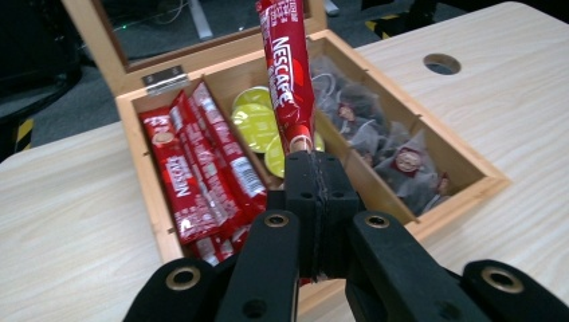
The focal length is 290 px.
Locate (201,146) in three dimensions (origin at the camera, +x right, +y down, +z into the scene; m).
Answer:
(-0.064, -0.011, 0.231)

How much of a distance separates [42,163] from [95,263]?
0.477 ft

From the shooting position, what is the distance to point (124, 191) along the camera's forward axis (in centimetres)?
28.5

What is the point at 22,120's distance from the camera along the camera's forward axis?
3.980 ft

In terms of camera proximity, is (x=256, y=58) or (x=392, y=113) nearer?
(x=392, y=113)

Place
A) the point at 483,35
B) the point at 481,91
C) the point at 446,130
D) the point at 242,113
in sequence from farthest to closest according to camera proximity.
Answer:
the point at 483,35 > the point at 481,91 > the point at 242,113 > the point at 446,130

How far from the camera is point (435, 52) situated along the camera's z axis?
0.41m

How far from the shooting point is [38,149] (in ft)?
1.04

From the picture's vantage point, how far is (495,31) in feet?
1.47

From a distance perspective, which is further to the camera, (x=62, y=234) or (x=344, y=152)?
(x=62, y=234)

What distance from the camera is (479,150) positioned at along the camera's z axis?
1.013 feet

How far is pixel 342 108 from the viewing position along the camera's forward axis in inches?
10.26

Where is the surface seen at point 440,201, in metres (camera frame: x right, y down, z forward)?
(0.113, 0.030, 0.207)

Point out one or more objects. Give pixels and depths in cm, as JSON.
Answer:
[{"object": "box", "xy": [470, 167], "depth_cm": 21.1}, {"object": "red stick", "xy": [287, 74], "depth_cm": 13.2}]

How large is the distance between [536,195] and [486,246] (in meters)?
0.08

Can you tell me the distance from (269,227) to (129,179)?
271 millimetres

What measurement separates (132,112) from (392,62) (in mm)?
336

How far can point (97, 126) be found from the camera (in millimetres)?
1191
